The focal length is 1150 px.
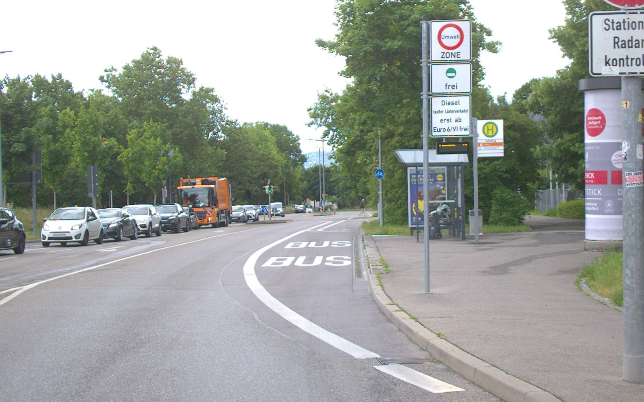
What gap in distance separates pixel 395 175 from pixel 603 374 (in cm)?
4056

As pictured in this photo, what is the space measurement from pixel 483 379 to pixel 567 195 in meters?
61.3

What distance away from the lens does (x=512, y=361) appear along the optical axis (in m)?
9.63

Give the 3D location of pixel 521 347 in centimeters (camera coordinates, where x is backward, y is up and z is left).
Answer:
(-1068, -139, -188)

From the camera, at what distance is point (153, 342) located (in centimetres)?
1214

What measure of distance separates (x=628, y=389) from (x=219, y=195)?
218ft

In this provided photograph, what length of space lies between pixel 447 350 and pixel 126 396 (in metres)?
3.09

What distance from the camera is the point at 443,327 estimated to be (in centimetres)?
1222

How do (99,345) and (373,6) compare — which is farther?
(373,6)

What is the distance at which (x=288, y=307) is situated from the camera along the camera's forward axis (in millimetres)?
16080

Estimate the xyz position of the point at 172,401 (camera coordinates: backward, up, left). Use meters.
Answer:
(-8.59, -1.52, 1.10)

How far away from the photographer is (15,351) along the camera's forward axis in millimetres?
11445

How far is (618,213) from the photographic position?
27287mm

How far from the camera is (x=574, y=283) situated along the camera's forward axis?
1864cm

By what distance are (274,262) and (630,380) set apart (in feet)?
59.7

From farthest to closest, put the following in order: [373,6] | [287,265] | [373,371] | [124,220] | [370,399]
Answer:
[124,220] > [373,6] > [287,265] > [373,371] > [370,399]

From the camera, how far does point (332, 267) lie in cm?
2511

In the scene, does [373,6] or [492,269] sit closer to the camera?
[492,269]

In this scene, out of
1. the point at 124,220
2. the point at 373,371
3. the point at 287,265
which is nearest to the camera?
the point at 373,371

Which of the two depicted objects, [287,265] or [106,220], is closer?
[287,265]

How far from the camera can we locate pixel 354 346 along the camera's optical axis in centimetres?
1160

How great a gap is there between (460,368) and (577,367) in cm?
96

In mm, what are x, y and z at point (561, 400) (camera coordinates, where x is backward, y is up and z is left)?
(-7804, -1372, -1642)
